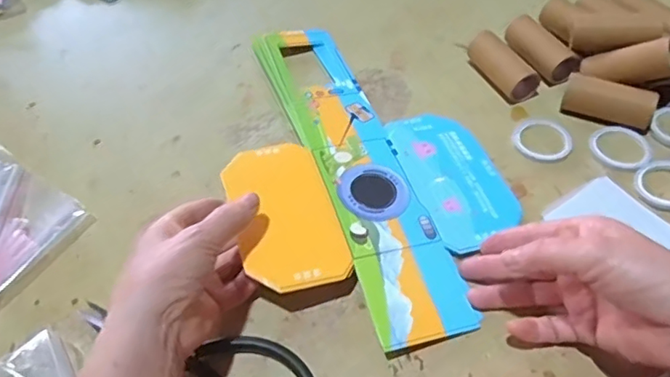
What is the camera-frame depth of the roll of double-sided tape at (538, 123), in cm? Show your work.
Edge pixels: (511, 140), (572, 140)
Actual size parallel to the image plane: about 5.3 cm
Apparent size = 572 - 511 = 61 px
Focal length: about 550 px
Depth = focal length * actual size / apparent size = 550 * 5.3 / 61 = 47.8 cm
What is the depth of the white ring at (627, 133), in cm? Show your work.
Edge pixels: (588, 140), (652, 156)
Actual size parallel to the image plane: about 5.5 cm
Apparent size = sqrt((652 - 588)^2 + (156 - 140)^2) = 66 px
Depth = focal length * actual size / apparent size = 550 * 5.5 / 66 = 45.8 cm
